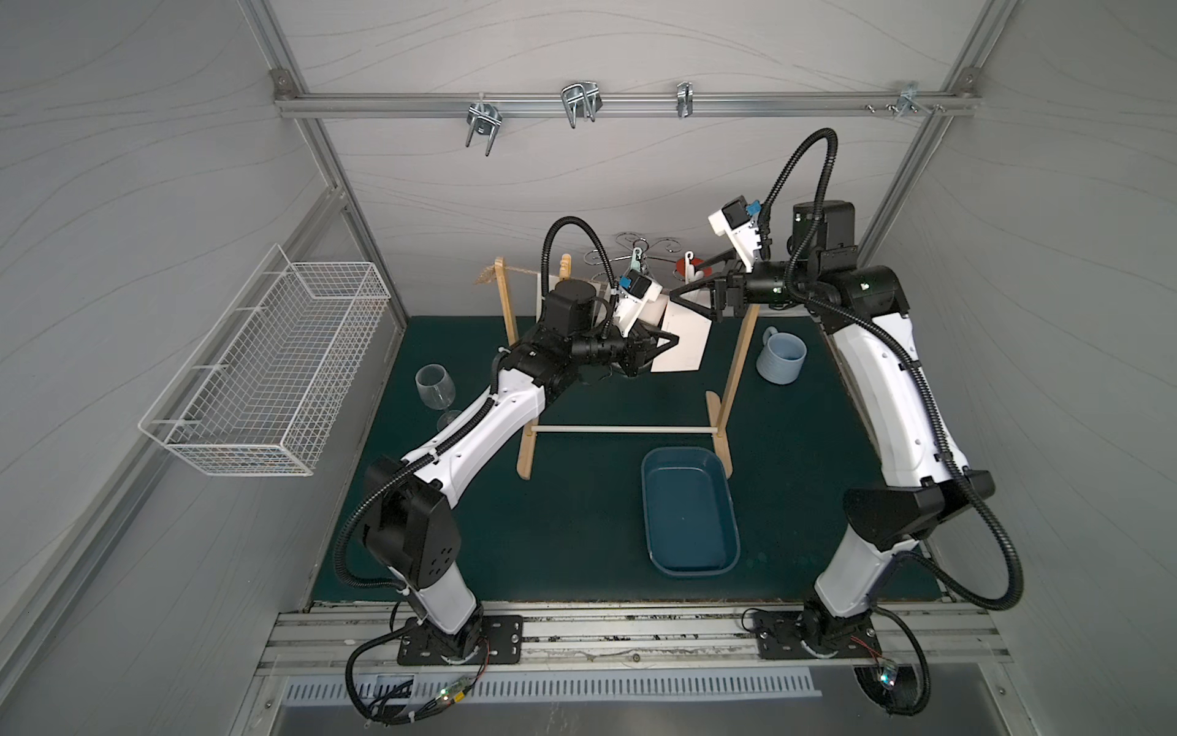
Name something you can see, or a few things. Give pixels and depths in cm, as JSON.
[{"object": "aluminium crossbar", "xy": [912, 102], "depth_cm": 78.3}, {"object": "white wire basket", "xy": [274, 394], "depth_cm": 69.0}]
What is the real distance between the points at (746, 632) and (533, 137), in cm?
98.3
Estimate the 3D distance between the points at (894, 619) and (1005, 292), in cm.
56.9
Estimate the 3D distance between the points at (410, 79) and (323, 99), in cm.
16.3
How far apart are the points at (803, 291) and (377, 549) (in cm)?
54.9
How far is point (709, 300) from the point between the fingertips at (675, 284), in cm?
8.7
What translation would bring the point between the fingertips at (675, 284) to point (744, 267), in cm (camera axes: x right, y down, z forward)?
7.7, -0.8, -7.8
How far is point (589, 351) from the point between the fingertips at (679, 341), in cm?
16.0
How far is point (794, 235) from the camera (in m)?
0.552
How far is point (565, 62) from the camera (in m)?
0.791
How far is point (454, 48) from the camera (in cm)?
76.8
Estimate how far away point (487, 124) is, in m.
0.818
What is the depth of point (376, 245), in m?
1.063
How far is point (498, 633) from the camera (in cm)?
74.8
